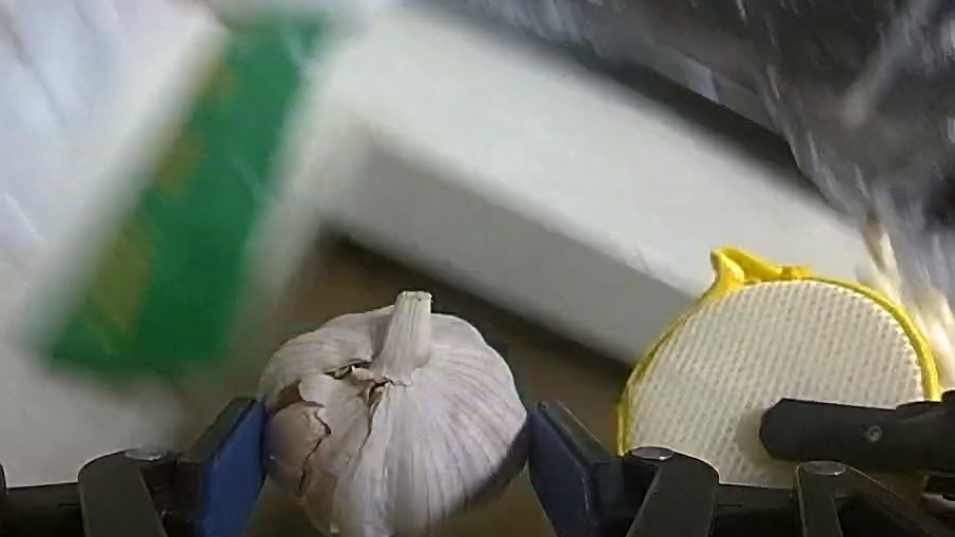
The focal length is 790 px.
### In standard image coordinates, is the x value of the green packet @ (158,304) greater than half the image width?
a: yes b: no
b

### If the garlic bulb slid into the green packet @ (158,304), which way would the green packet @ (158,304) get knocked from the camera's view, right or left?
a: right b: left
b

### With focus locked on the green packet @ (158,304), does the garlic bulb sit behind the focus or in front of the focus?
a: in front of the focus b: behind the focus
a

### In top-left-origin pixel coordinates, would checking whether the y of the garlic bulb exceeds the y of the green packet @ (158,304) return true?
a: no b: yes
b

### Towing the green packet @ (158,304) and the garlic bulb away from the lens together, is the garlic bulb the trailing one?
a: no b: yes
b

